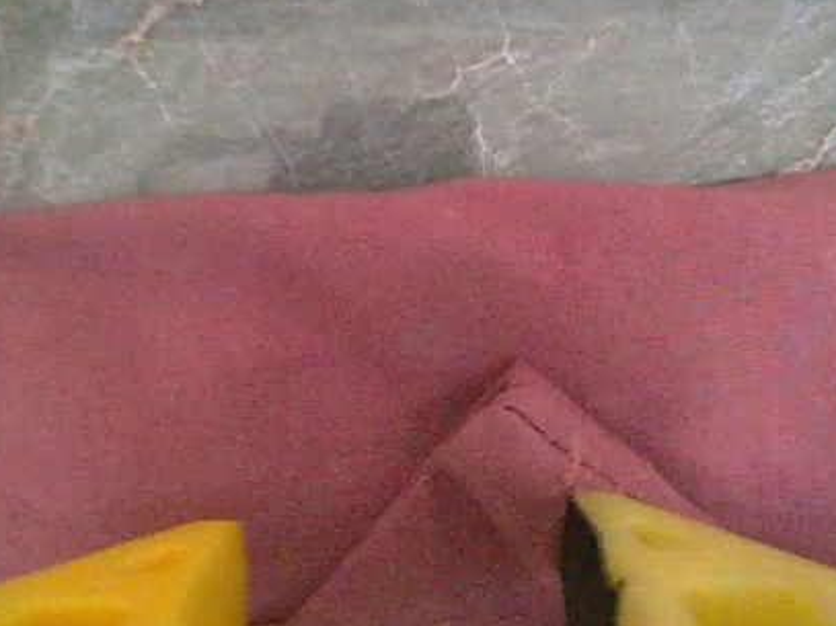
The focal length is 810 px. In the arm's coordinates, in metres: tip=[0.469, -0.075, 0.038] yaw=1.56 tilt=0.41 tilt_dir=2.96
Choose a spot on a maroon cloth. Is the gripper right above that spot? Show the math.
Maroon cloth: at (808, 364)
Spot straight below the gripper: (396, 509)
Error right in the image ≈ 0.061 m
Error up in the image ≈ 0.015 m
Image right, in the arm's axes = (cos(yaw), sin(yaw)) = (cos(1.56), sin(1.56)) = (0.011, 1.000)
Image up, in the arm's axes = (-sin(yaw), cos(yaw)) = (-1.000, 0.011)
Move = error right × image right + error up × image up = 0.061 × (0.011, 1.000) + 0.015 × (-1.000, 0.011) = (-0.014, 0.061) m
Target = tip + move = (0.469, -0.075) + (-0.014, 0.061) = (0.455, -0.014) m
Length of the move = √((-0.014)² + 0.061²) = 0.063 m
Lined up (within 0.02 m)? 0.063 ≥ 0.02, so no
